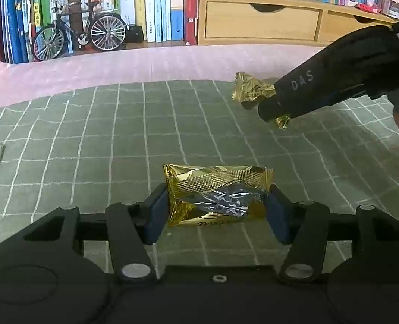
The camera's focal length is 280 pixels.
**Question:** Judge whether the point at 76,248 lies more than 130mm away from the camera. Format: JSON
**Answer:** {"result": false}

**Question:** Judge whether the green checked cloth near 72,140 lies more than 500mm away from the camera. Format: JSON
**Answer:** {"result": false}

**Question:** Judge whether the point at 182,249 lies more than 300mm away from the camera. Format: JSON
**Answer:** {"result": false}

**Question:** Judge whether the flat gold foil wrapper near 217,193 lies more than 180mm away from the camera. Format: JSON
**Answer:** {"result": false}

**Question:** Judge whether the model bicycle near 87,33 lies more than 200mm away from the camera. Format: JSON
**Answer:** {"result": true}

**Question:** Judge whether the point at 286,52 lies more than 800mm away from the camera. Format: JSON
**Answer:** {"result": false}

